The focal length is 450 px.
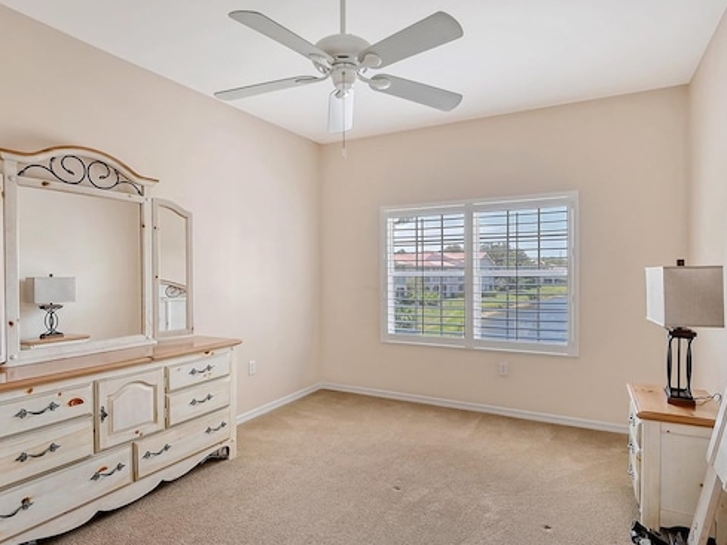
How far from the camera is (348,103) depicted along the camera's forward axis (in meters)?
2.53

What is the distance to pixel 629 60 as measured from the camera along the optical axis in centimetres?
295

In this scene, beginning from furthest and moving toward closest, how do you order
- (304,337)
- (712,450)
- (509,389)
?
1. (304,337)
2. (509,389)
3. (712,450)

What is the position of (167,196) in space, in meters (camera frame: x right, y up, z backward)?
(-1.46, 0.57, -3.40)

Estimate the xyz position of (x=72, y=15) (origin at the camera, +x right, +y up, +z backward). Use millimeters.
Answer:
(-1621, 1436, -2532)

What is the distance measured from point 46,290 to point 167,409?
0.96 metres

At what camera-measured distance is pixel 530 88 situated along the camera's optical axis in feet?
11.2

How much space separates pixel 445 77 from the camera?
324cm

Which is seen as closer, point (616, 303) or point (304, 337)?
point (616, 303)

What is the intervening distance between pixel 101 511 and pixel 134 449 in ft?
1.07

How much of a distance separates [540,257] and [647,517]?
2155 millimetres

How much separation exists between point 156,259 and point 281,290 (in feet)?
4.84

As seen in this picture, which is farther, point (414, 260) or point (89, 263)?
point (414, 260)

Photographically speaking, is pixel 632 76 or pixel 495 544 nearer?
pixel 495 544

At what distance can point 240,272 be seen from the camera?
402 centimetres

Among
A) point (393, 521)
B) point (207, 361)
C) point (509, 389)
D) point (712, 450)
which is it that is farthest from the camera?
point (509, 389)

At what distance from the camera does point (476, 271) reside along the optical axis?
4.20 meters

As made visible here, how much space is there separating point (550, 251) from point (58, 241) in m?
3.60

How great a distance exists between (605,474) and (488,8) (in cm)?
291

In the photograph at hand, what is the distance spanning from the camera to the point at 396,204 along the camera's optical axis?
4.59 m

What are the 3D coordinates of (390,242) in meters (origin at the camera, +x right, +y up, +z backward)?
(0.28, 0.31, -4.67)

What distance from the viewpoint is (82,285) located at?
278 centimetres

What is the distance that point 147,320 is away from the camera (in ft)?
10.2
